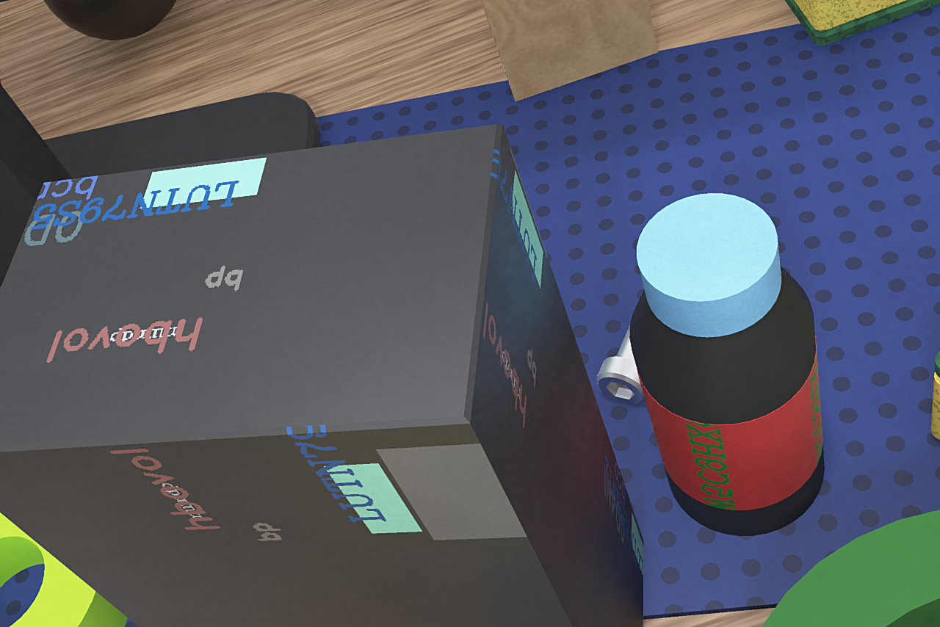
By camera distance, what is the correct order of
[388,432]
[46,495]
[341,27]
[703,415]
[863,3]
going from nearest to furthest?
[388,432], [46,495], [703,415], [863,3], [341,27]

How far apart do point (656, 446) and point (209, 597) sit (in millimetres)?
154

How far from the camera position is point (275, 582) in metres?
0.220

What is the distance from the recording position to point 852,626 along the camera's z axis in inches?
9.91

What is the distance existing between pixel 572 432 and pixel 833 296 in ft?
0.488

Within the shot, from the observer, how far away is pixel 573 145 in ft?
1.388

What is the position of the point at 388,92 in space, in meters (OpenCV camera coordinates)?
(-0.032, -0.087, 0.471)

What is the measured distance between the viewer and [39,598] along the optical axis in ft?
1.128

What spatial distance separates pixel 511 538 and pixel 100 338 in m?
0.075

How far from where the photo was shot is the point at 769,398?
269 millimetres

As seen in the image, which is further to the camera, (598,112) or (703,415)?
(598,112)

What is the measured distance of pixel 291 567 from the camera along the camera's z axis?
0.703 ft

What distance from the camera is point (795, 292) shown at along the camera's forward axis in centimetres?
27.0

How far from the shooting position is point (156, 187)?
21.6cm

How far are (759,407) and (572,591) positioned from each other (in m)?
0.071

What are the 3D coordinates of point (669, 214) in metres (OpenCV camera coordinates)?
(0.044, -0.022, 0.265)

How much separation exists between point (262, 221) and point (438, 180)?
3.1 centimetres

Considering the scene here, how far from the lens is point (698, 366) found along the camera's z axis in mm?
265

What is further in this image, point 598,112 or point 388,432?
point 598,112

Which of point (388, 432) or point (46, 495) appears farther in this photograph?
point (46, 495)

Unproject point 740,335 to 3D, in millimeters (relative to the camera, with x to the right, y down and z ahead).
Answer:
(59, 5, 259)

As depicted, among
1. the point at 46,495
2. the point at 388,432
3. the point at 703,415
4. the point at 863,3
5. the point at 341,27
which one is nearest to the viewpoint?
the point at 388,432

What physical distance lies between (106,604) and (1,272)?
0.497ft
